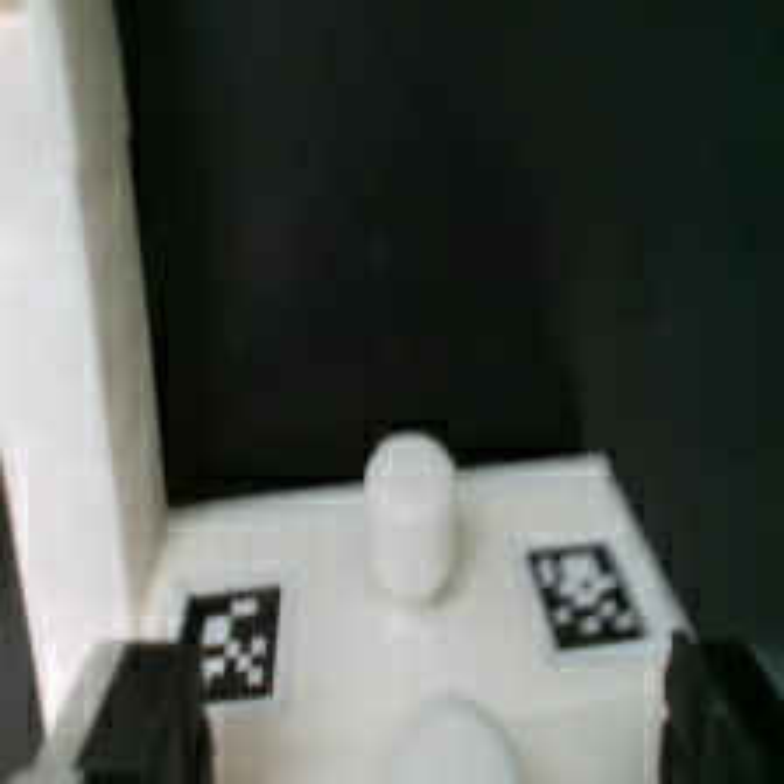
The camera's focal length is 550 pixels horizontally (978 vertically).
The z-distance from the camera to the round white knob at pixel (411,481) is 12 centimeters.
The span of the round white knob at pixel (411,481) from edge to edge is 2 centimeters.
